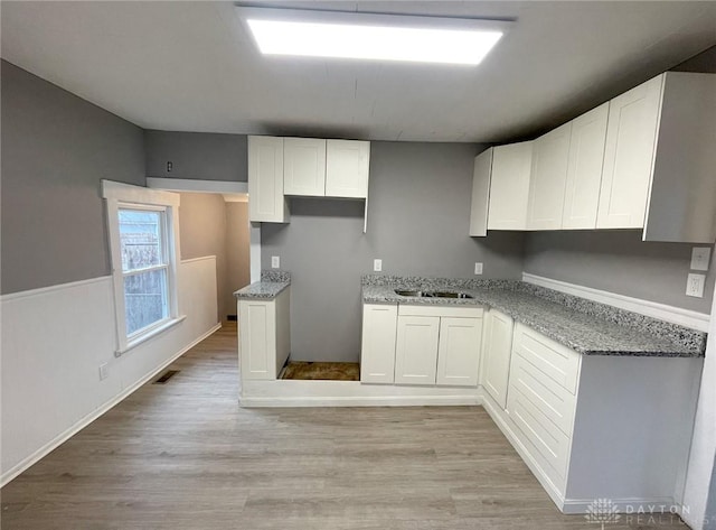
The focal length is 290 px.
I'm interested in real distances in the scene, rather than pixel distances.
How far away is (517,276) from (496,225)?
741 mm

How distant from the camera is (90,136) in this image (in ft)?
7.29

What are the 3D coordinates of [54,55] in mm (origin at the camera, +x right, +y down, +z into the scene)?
(-1679, -1156, 1604)

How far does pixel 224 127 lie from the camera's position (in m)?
2.69

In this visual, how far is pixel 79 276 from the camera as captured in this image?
7.06 ft

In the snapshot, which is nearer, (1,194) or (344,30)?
(344,30)

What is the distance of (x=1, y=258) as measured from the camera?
1630 mm

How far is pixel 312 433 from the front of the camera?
220cm

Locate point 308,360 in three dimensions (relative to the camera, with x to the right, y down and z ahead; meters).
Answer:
(-0.53, 1.02, 3.12)

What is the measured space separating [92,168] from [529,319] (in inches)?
135

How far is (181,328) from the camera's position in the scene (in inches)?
137

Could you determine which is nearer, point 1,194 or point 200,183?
point 1,194

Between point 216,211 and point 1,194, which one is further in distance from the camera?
point 216,211

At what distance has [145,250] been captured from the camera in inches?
120

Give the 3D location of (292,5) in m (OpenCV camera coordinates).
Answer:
(-0.28, -1.10, 1.23)

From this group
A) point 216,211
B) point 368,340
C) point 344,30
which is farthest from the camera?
point 216,211

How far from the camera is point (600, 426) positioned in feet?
5.12

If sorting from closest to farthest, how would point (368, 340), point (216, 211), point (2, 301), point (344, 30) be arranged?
1. point (344, 30)
2. point (2, 301)
3. point (368, 340)
4. point (216, 211)

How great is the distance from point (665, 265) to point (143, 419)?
3.74 metres

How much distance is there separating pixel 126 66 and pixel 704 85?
3.05m

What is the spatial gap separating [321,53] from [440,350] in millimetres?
2306

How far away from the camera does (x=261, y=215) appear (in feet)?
8.71

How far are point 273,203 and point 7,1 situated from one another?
1.67 meters
